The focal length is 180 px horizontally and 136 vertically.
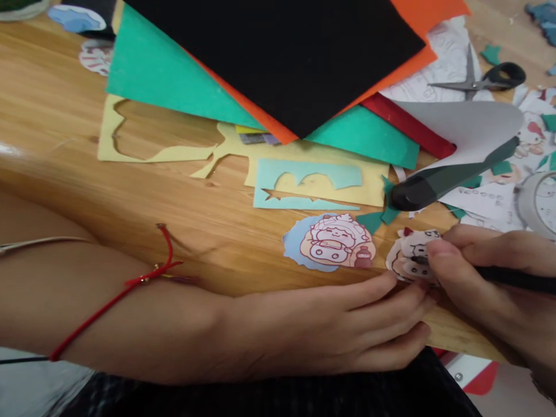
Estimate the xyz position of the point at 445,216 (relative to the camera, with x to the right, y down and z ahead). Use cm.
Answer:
(14.4, 0.9, 13.3)

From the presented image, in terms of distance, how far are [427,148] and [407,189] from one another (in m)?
0.06

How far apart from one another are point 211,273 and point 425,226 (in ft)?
0.56

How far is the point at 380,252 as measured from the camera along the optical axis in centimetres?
13.2

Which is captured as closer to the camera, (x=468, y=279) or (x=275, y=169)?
(x=468, y=279)

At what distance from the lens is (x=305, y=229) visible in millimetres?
134

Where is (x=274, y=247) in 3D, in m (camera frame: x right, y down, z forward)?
(-0.002, 0.037, 0.133)

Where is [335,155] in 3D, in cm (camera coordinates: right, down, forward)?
(4.6, -5.7, 14.0)

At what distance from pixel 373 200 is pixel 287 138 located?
0.09 m

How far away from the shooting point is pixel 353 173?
13.7 centimetres

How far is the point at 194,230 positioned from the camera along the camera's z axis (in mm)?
137

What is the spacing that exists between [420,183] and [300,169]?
0.09 metres

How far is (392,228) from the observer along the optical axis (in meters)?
0.13

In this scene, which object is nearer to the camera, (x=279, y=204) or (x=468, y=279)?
(x=468, y=279)

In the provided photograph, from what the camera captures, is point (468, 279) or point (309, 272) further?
point (309, 272)

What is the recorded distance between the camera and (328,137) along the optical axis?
120 mm

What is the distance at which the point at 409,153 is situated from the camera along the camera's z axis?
0.13 meters

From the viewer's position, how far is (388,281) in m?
0.11

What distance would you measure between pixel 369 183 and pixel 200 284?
0.15m

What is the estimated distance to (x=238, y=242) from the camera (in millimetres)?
135

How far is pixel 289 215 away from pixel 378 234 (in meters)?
0.07
